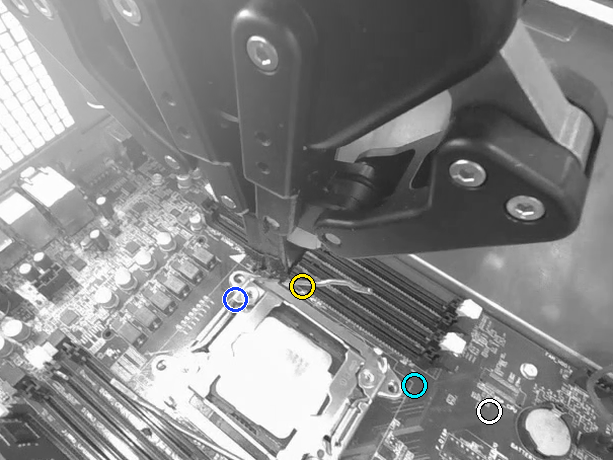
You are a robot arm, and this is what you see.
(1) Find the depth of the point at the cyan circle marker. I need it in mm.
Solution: 191 mm
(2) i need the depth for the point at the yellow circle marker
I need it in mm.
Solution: 212 mm
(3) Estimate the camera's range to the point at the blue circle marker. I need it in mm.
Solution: 202 mm
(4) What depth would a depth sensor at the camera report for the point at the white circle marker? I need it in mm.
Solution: 186 mm
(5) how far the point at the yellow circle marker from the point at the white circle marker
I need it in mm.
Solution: 107 mm
